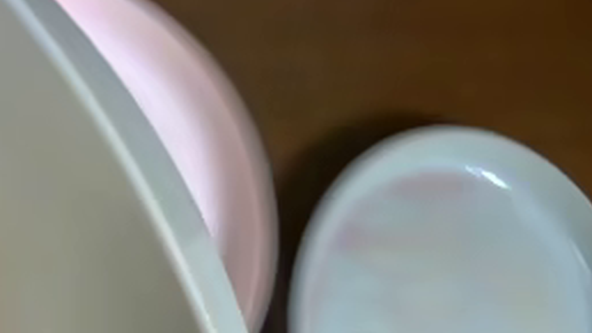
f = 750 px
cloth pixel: Not found
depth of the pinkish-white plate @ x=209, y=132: 291 mm
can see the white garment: N
